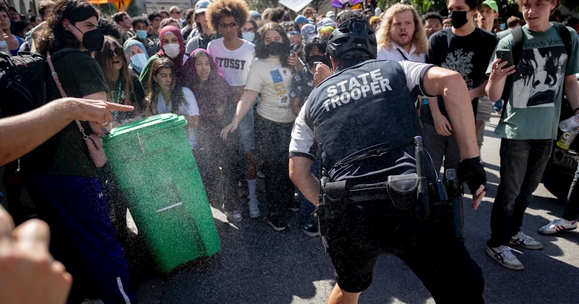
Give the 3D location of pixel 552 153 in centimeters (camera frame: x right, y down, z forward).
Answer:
(286, 2, 454)

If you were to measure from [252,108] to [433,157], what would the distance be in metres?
1.93

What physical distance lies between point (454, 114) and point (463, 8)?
1.91 m

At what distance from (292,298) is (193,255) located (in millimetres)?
852

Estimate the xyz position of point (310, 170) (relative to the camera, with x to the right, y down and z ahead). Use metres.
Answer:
(0.11, 0.10, 2.28)

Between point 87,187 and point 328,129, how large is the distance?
5.12ft

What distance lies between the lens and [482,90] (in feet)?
11.7

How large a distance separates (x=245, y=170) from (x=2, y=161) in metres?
3.15

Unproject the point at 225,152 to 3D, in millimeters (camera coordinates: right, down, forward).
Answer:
(-681, 2, 4477)

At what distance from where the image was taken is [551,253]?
3.57m

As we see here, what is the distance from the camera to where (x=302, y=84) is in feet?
13.6

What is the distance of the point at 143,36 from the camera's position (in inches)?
276

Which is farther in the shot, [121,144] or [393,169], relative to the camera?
[121,144]

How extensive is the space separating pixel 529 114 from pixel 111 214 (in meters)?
3.41

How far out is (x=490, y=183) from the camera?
17.0 feet

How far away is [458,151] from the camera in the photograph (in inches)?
148

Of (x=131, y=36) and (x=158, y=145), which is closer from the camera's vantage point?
(x=158, y=145)

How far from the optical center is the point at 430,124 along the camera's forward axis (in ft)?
12.5

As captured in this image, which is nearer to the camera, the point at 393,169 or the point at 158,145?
the point at 393,169

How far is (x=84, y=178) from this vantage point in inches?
101

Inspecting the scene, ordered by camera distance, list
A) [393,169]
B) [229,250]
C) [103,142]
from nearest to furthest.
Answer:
[393,169] < [103,142] < [229,250]

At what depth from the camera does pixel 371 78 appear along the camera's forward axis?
6.47 feet

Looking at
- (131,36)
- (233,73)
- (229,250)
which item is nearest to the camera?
(229,250)
